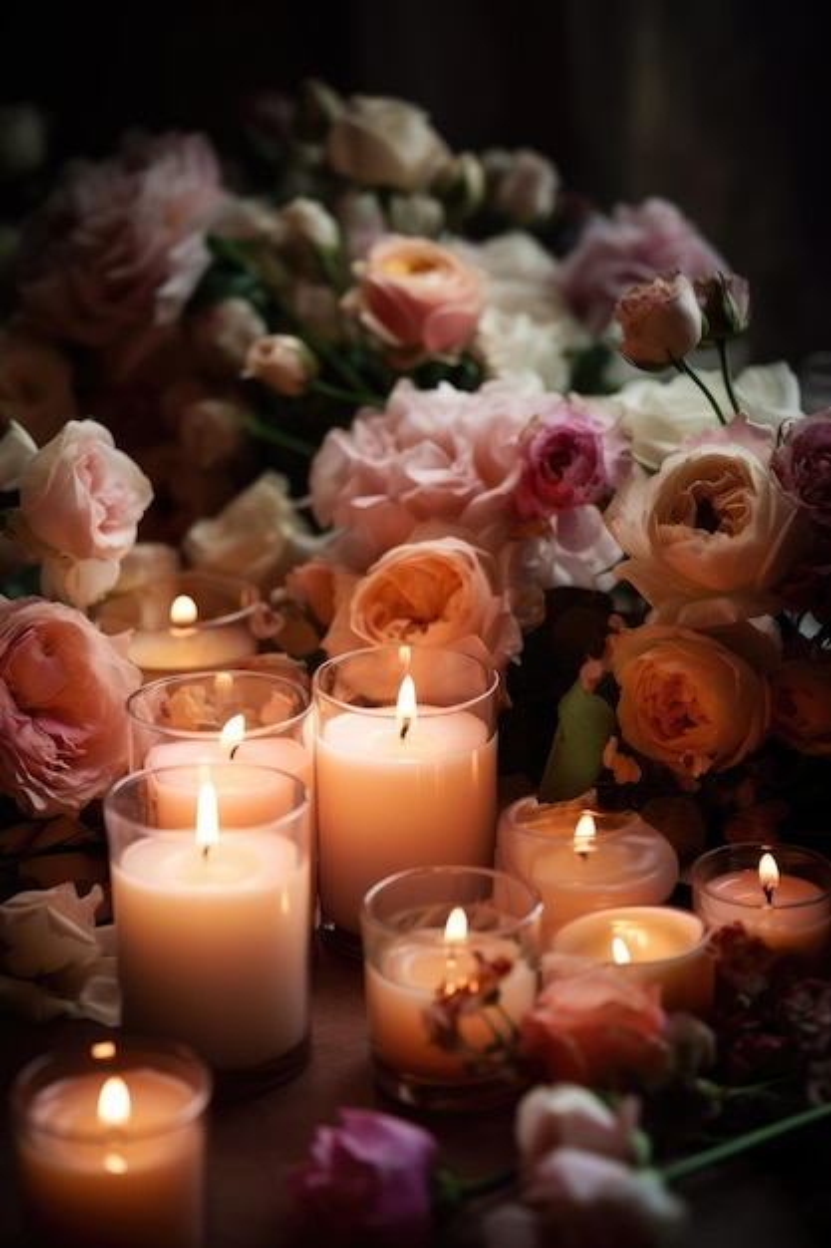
the small tea light candle near (447,971) width across (centimetres):
5
deeper object, the small tea light candle near (447,971) vs the pale pink rose near (122,244):
pale pink rose
the pale pink rose near (122,244) breadth (centimetres):
8
the clear glass votive holder near (216,914) longest dimension (centimetres):
11
the candle in glass jar near (648,949) distance to camera (centimetres):
91
required jaw opening for the blooming rose near (708,531) (centimetres):
7
required jaw opening for the clear glass votive holder near (216,914) (centimetres):
6
spatial distance the small tea light candle near (447,971) to the blooming rose near (708,531) (centimetres):
20
